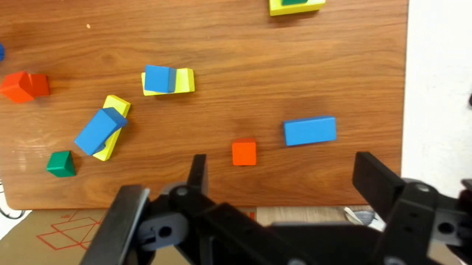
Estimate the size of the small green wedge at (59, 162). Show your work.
Physical size ≈ 3.7 cm
Edge pixels: (59, 151), (61, 177)
Size in pixels = √((61 − 59)² + (177 − 151)²) = 26 px
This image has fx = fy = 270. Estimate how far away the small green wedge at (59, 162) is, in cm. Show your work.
Depth = focal length × physical size / size in pixels = 270 × 3.7 / 26 = 38.4 cm
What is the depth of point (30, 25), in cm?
36.8
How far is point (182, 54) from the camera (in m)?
0.353
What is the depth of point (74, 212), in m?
0.419
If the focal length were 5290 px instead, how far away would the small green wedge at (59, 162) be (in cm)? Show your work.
Depth = focal length × physical size / size in pixels = 5290 × 3.7 / 26 = 752.8 cm
